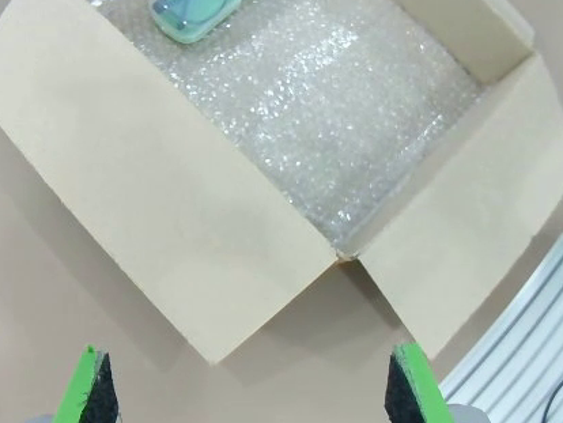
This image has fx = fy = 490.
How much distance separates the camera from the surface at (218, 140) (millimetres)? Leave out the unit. 330
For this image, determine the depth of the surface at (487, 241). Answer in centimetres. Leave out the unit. 36.7
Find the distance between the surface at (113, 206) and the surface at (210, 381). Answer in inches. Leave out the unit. 6.7
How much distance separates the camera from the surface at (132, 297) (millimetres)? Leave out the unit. 403
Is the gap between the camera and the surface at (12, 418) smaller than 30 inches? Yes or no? yes
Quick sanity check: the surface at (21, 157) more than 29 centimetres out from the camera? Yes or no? yes
